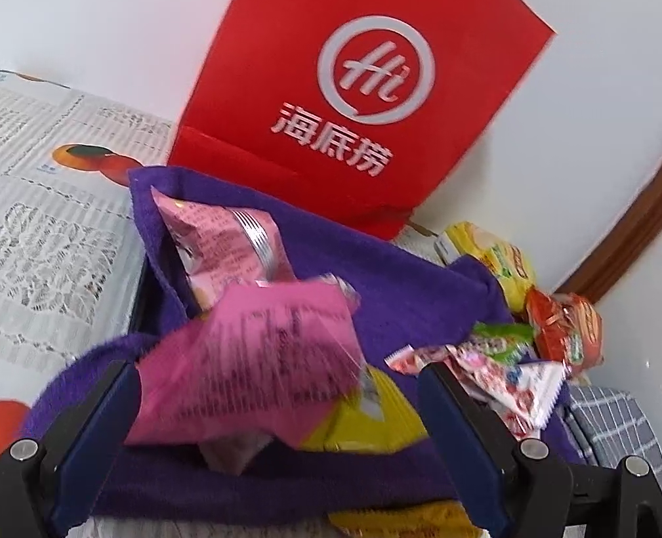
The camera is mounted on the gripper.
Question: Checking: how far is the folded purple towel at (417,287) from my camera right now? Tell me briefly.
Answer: About 35.5 cm.

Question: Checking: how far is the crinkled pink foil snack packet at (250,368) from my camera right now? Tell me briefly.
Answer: About 12.4 cm.

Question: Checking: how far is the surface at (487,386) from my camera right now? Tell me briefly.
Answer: About 23.3 cm.

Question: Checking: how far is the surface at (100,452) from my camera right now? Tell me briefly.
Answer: About 7.3 cm.

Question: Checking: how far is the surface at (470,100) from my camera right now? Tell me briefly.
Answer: About 28.6 cm.

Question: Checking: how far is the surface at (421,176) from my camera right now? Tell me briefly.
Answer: About 33.4 cm.

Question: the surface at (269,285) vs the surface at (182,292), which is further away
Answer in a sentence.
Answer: I'd go with the surface at (182,292).

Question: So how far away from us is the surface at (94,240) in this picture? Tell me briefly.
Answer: 21.6 cm from the camera.

